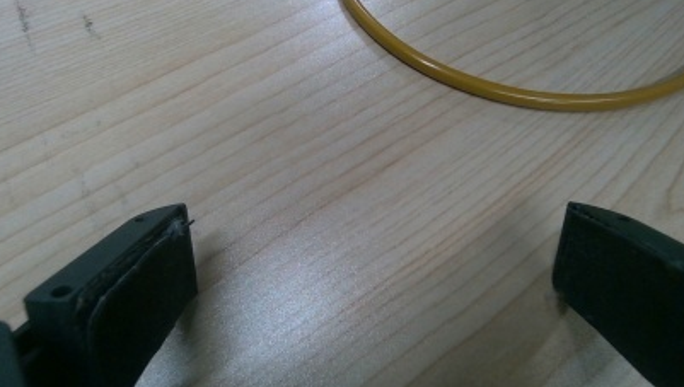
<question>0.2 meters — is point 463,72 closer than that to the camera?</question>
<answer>Yes</answer>
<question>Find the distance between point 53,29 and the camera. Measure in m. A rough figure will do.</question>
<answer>0.17</answer>
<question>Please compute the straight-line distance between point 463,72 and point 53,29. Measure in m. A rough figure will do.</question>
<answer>0.19</answer>
